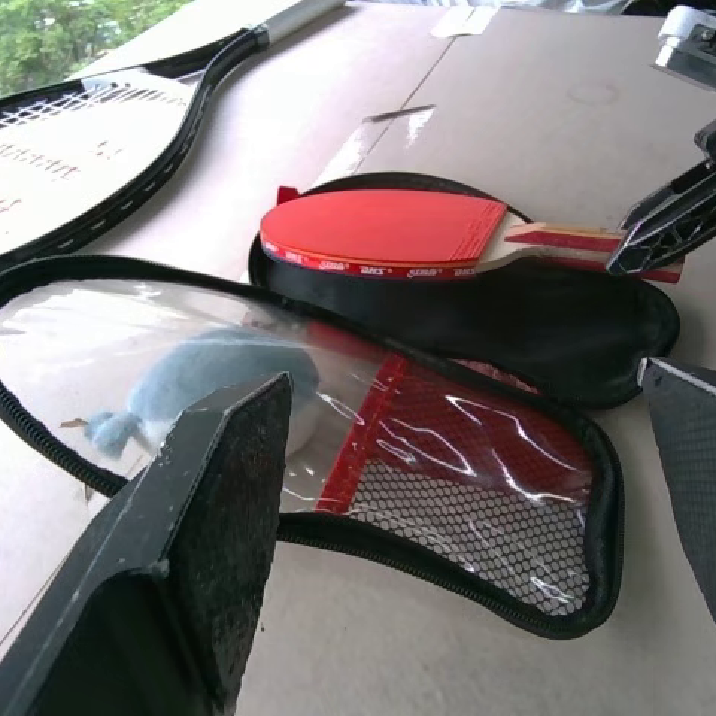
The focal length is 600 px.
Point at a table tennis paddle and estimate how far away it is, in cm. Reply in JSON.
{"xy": [366, 231], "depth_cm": 32.1}
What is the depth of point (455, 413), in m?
0.285
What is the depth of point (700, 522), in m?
0.083
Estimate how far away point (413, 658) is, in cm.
22.0
